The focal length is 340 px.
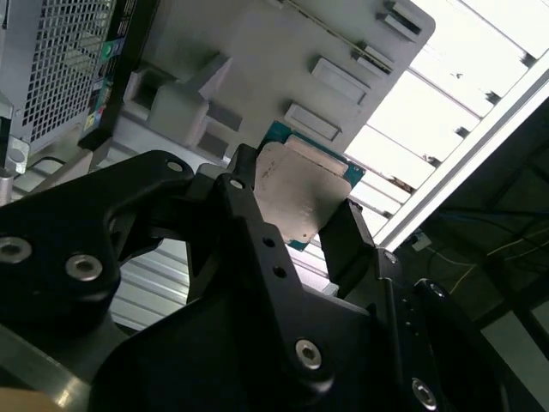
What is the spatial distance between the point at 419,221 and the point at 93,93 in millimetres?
366

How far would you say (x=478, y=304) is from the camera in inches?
62.97

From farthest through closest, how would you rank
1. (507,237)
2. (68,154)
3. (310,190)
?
1. (507,237)
2. (68,154)
3. (310,190)

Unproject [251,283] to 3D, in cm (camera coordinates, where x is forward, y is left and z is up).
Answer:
(7.6, 0.5, -1.8)

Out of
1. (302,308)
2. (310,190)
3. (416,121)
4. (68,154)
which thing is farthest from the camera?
(416,121)

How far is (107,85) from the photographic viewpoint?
12.08 inches

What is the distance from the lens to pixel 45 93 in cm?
21.3

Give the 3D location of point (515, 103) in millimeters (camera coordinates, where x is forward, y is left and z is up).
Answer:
(326, -236, 97)

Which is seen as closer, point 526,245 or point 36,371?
point 36,371

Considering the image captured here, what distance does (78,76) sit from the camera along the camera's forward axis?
0.248 m

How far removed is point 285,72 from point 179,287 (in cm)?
32.8

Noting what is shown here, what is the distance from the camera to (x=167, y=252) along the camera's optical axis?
44.9cm

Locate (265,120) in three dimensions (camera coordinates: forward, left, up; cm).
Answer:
(34.0, 0.8, 8.3)

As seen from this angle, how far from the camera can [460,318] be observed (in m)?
0.104

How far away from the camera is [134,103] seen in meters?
0.299

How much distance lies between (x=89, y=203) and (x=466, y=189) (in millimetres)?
1380

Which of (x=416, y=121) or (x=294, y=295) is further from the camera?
(x=416, y=121)

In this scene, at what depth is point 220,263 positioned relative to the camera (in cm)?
9.3

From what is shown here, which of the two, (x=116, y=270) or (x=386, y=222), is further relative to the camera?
(x=386, y=222)

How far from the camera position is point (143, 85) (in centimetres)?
31.0

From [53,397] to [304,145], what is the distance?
113 mm

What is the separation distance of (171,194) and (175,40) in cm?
25.3

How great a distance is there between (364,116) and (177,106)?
20.3 cm
